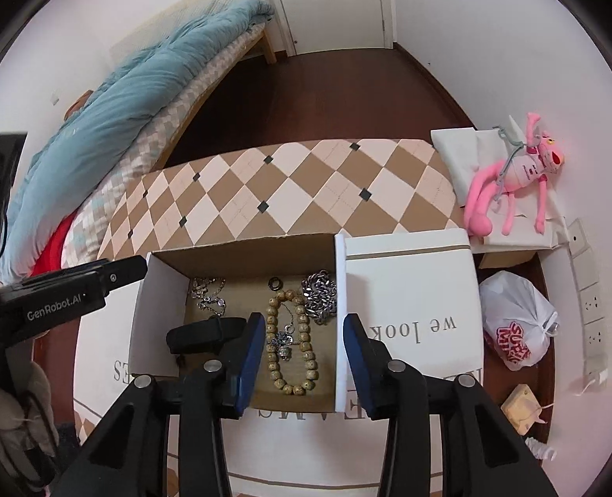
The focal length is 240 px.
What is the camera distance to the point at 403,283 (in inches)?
8.50

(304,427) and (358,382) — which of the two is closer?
(358,382)

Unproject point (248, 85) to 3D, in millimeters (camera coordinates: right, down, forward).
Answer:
(-431, -1238, 1487)

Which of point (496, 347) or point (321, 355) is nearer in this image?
point (321, 355)

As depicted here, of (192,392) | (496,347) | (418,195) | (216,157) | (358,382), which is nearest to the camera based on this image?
(192,392)

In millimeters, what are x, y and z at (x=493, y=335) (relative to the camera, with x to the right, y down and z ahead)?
(465, 209, 432)

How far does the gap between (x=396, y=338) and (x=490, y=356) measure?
1.956ft

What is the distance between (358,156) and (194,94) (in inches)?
27.32

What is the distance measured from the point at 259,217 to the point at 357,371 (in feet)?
0.74

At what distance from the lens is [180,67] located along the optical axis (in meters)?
0.52

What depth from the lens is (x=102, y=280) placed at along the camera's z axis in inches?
4.38

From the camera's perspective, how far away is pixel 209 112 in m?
1.38

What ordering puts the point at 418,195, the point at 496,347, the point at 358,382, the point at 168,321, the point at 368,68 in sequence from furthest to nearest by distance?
1. the point at 368,68
2. the point at 496,347
3. the point at 418,195
4. the point at 168,321
5. the point at 358,382

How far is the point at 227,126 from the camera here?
1.23 m

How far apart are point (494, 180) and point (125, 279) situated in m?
0.80

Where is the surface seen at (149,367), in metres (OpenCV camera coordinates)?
(-0.146, 0.109, 0.170)

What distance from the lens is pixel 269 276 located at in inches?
9.53

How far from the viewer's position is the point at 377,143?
0.999 feet

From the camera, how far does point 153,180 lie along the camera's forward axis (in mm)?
375

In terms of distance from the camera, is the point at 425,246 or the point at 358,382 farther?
the point at 425,246

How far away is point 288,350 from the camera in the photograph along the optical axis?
203mm

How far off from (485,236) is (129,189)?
29.54 inches

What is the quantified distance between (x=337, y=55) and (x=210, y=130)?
1275 mm
